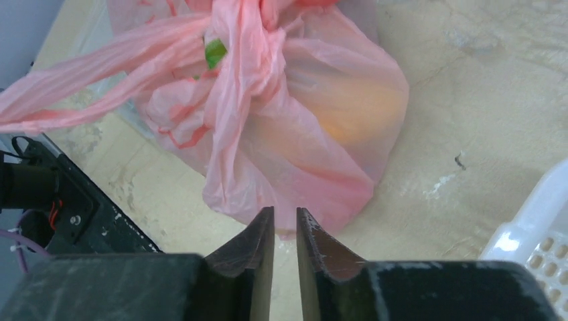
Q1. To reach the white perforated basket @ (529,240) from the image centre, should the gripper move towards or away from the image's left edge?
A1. away from

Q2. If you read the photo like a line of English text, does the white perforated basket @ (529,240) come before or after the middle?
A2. after

